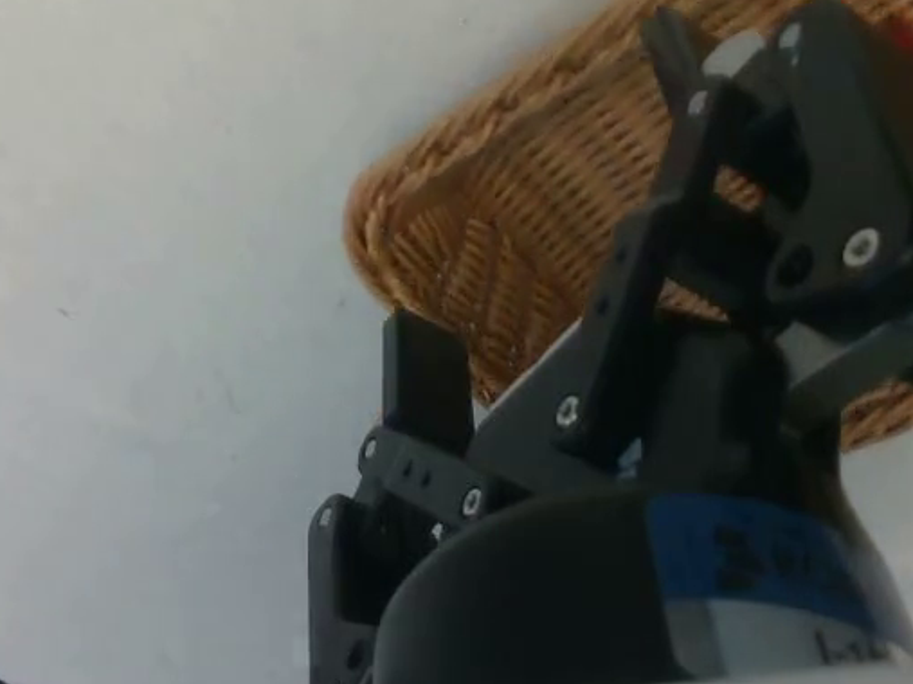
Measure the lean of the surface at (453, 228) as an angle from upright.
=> 17°.
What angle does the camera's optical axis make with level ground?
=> 50°.
